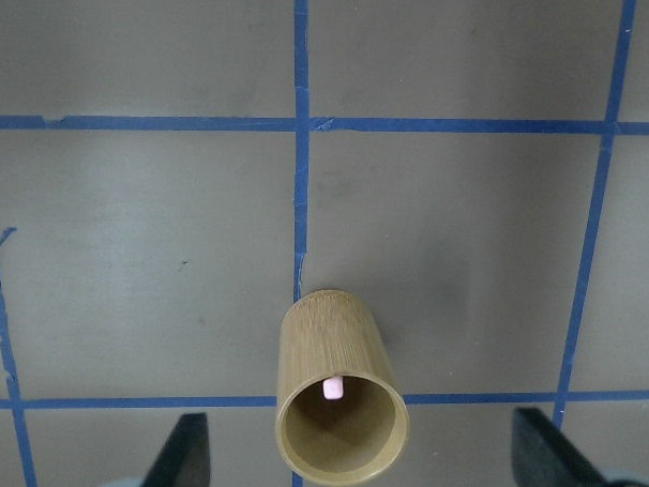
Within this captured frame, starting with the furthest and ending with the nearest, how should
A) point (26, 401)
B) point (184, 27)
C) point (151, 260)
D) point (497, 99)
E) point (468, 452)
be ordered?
point (468, 452) > point (26, 401) > point (151, 260) > point (497, 99) > point (184, 27)

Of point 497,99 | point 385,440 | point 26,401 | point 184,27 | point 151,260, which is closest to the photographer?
point 385,440

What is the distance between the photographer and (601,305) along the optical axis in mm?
428

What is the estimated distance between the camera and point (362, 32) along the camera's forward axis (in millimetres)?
356

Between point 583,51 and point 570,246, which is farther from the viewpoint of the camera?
point 570,246

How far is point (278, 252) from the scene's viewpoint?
0.401 meters

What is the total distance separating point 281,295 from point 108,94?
20.1 cm

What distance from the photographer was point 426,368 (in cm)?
43.8

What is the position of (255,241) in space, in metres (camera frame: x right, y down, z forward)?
(-0.055, -0.002, 0.397)

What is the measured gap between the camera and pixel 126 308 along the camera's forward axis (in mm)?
409

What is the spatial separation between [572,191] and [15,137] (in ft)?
1.406

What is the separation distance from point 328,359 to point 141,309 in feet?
0.605

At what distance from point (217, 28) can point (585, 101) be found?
27.7 cm

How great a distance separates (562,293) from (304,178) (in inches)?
9.41

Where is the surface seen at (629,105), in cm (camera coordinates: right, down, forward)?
(23.2, -10.5, 37.9)

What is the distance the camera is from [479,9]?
13.95 inches

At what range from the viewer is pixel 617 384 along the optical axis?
452 millimetres

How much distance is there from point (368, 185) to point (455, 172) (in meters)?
0.068

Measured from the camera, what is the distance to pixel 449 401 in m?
0.449

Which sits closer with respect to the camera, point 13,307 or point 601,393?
point 13,307

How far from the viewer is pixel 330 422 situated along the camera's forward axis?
14.31 inches

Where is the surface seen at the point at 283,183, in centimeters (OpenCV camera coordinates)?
(-3.2, -4.6, 38.4)
